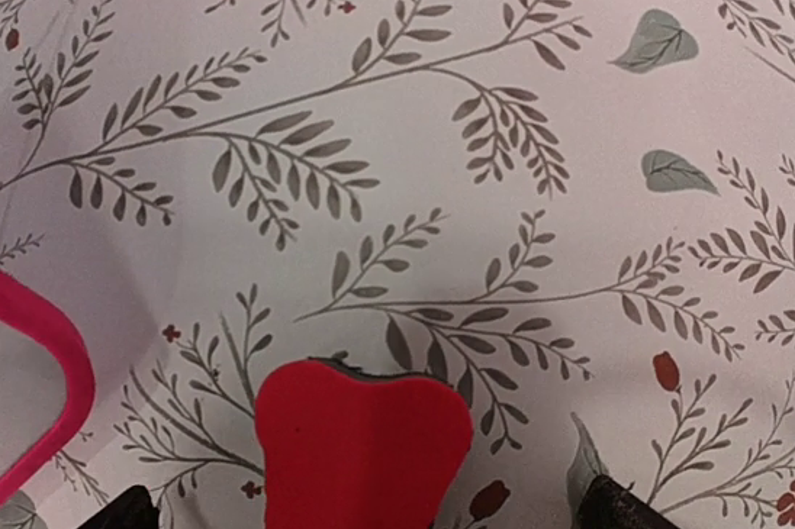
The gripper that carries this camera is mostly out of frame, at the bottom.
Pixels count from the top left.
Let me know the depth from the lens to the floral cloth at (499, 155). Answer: The floral cloth sits 0.11 m from the camera.
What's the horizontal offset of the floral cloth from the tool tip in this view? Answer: In the left-right direction, the floral cloth is displaced from the claw by 0.03 m to the right.
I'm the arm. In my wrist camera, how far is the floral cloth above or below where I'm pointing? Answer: In the wrist camera image, the vertical offset of the floral cloth from the gripper's pointing line is 0.06 m up.
